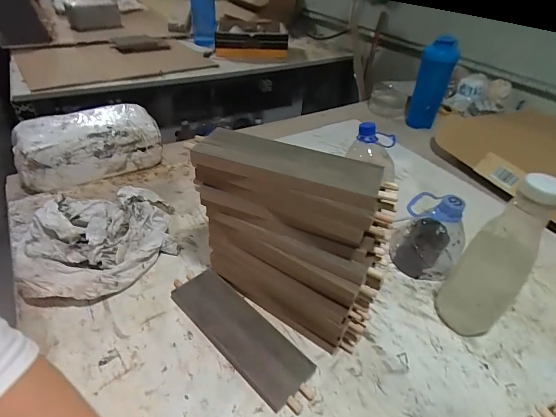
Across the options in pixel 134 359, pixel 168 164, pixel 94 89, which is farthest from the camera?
pixel 94 89

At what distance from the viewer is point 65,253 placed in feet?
1.570

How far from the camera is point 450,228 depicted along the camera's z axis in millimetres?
532

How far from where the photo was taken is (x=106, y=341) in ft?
1.420

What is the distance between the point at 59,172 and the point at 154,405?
1.618ft

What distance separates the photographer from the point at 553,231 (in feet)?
1.886

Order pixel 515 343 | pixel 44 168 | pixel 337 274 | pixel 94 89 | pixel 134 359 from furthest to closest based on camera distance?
1. pixel 94 89
2. pixel 44 168
3. pixel 515 343
4. pixel 134 359
5. pixel 337 274

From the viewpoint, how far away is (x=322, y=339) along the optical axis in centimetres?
43.2

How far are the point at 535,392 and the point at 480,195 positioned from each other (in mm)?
427

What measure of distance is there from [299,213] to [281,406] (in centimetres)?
21.2

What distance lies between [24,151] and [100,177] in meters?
0.135

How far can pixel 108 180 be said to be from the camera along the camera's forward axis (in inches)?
28.62

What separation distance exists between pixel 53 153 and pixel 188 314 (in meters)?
0.419

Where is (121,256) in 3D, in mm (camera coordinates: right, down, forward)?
(-226, 69, 504)

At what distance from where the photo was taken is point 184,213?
64.9 centimetres

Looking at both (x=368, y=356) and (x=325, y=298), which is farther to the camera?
(x=368, y=356)

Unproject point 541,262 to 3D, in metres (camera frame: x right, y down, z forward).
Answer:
(0.415, 0.085, 0.551)

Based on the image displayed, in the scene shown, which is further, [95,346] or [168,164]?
[168,164]

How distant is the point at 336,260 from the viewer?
37.2 centimetres

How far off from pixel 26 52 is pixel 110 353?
1.706 meters

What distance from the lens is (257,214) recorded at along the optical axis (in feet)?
1.302

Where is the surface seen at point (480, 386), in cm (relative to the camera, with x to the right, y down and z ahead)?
(24.1, 21.1, 41.6)

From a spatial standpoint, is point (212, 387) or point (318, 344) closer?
point (212, 387)
